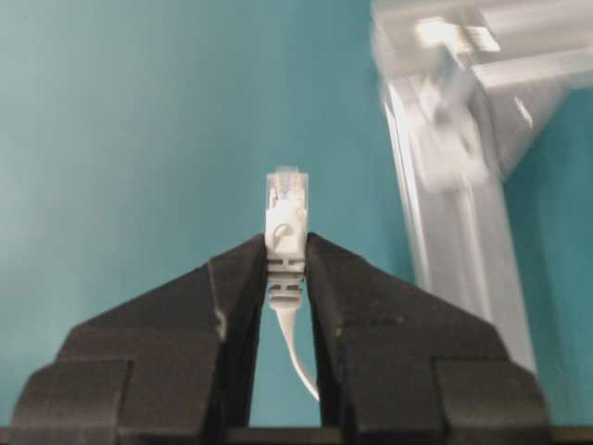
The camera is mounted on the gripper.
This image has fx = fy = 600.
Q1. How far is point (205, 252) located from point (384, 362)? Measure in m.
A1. 0.160 m

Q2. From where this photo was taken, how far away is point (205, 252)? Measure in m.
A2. 0.231 m

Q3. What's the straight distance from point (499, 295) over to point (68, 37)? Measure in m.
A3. 0.193 m

